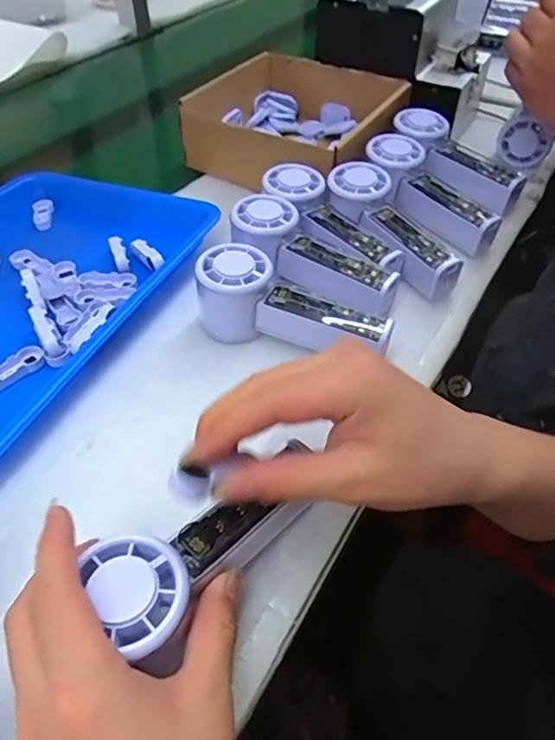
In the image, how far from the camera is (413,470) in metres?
0.237

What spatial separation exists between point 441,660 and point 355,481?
0.900 feet

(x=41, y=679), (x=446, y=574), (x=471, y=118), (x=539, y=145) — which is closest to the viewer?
(x=41, y=679)

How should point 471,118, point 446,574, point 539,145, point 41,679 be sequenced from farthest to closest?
point 471,118, point 539,145, point 446,574, point 41,679

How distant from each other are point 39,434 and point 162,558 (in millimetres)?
166

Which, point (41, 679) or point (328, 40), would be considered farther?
point (328, 40)

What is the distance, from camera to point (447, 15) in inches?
26.37

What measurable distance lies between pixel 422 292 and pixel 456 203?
10.6 cm

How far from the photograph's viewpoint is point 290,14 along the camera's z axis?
1302 millimetres

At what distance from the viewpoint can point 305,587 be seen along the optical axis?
0.957 ft

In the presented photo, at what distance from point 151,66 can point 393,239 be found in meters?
0.855

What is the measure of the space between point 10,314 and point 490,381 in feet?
1.517

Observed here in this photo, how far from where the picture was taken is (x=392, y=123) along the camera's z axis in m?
0.567

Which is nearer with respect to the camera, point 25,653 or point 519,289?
point 25,653

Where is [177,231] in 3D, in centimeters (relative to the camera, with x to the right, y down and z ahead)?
(-9.5, -13.3, 50.2)

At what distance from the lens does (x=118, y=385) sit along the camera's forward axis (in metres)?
0.396

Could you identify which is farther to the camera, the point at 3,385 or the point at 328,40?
the point at 328,40

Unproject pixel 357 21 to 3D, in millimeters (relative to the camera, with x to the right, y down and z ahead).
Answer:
(92, -401, 604)

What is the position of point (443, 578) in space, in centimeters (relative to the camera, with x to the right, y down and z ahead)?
(13.7, 17.2, 43.4)

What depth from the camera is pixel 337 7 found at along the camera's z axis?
606 mm

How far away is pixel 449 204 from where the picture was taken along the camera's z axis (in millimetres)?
493

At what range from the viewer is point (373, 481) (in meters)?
0.239

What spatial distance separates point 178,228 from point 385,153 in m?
0.217
